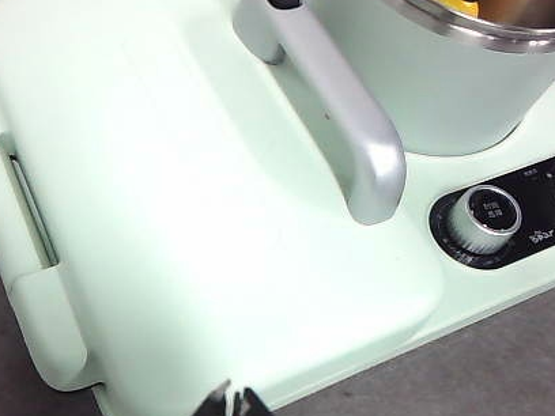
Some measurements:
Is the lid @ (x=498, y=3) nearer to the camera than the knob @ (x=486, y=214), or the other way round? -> the knob
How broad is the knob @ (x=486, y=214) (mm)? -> 39 mm
